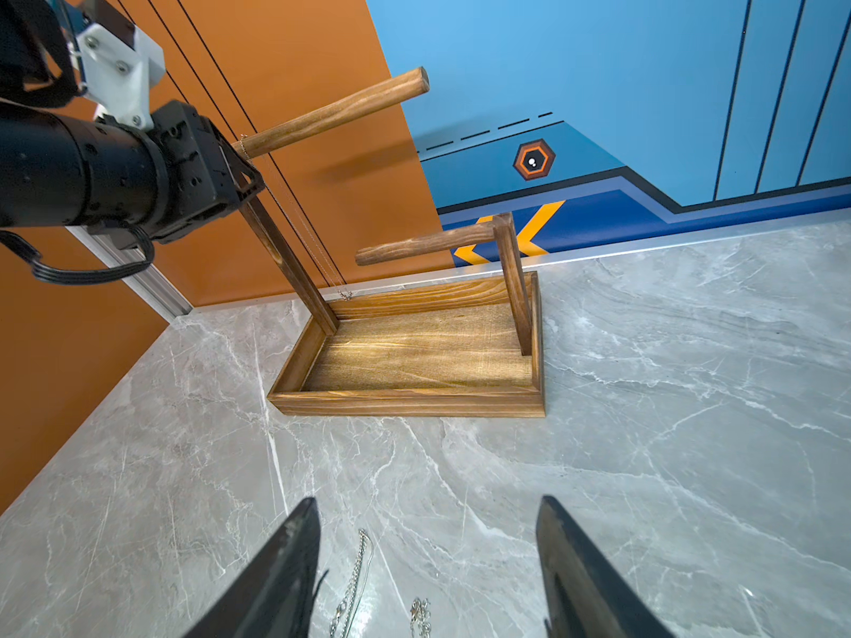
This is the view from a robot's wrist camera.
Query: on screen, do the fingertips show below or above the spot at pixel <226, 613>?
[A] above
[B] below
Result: A
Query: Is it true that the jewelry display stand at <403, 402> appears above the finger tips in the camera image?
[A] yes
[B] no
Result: A
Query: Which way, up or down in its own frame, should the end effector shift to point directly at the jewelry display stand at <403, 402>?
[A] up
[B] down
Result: B
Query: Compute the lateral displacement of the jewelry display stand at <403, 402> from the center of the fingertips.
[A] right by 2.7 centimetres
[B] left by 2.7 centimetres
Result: B
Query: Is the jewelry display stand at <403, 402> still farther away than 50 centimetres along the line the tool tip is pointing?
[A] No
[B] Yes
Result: A
